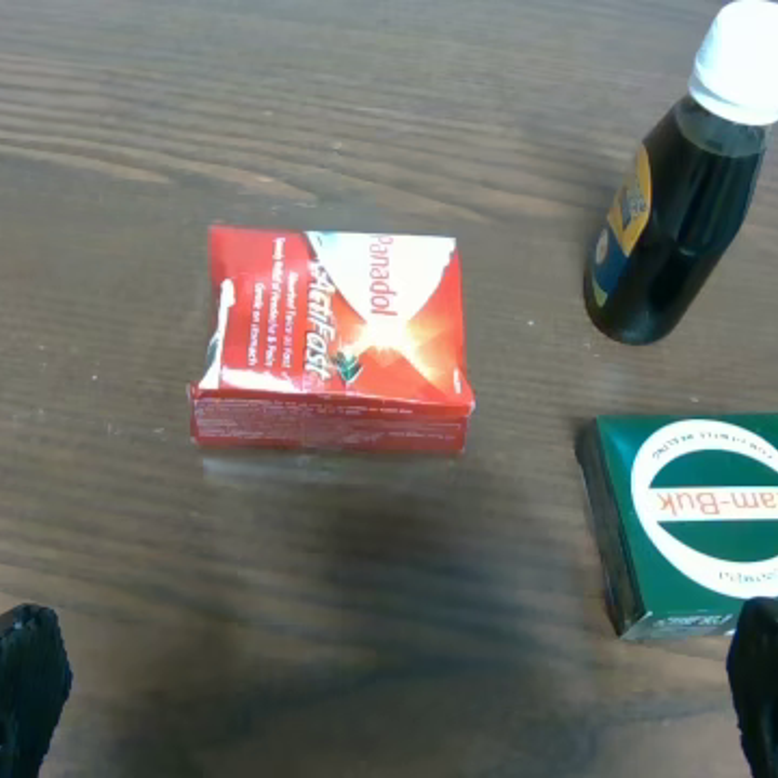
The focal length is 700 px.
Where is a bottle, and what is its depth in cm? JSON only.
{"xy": [675, 215], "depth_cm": 22.1}
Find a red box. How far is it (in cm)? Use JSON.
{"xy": [336, 374], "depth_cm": 20.9}
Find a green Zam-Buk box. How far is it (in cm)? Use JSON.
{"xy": [714, 528], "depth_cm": 19.8}
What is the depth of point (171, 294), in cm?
26.2
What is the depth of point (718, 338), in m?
0.273
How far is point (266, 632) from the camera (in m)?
0.196
